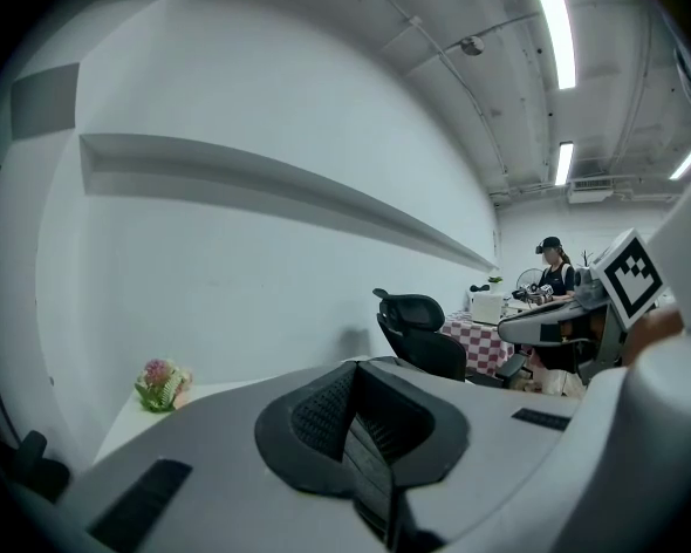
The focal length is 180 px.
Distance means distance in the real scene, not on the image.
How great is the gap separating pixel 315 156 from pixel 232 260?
1.656 ft

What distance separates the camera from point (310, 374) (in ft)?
0.297

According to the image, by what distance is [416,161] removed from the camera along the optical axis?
107.0 cm

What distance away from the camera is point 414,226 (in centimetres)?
116.9

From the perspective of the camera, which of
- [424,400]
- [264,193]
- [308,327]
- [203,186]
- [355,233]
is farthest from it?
[355,233]

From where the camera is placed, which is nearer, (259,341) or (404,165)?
(259,341)

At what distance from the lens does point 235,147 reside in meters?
0.438

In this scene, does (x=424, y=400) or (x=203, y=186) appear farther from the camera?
(x=203, y=186)

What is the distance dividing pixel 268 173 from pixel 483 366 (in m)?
1.898

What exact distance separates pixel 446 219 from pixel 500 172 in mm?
2525

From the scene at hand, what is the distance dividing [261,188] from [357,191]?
0.408 metres

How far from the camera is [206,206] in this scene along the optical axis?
1.709 feet

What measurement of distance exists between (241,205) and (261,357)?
0.598 m

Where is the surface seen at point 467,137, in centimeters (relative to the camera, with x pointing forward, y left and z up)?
(174.4, -166.8, 193.4)

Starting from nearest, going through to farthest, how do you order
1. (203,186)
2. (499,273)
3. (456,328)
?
1. (203,186)
2. (456,328)
3. (499,273)

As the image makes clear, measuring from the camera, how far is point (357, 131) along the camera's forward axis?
739 millimetres

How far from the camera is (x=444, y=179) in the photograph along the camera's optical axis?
4.485 ft

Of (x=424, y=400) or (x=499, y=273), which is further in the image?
(x=499, y=273)

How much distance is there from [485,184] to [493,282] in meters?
2.861

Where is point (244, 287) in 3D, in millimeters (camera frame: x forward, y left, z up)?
(611, 377, -42)

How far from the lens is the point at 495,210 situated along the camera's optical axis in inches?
137.24

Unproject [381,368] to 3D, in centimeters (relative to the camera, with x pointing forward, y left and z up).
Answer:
(9.7, -2.1, -5.5)

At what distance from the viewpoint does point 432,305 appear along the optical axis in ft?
1.814
